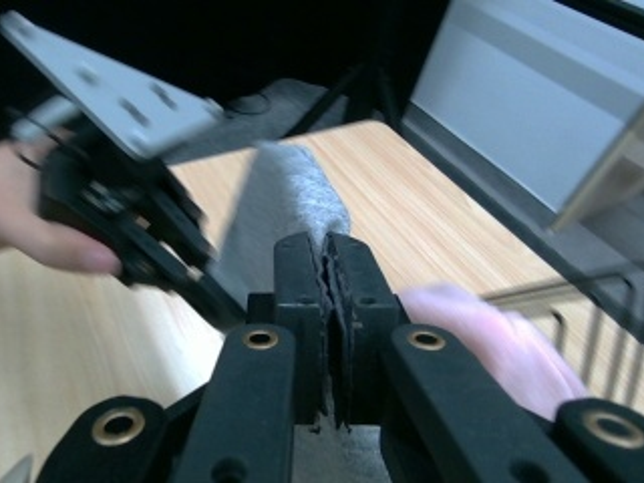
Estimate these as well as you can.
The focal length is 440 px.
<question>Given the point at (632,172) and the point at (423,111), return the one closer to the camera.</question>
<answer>point at (632,172)</answer>
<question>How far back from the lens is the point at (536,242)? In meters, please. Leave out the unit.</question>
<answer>1.48</answer>
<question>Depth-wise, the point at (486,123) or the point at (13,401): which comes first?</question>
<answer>point at (13,401)</answer>
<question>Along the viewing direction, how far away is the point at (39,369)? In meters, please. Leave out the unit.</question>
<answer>0.34</answer>
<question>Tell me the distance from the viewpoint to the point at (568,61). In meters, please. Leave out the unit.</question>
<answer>1.32</answer>
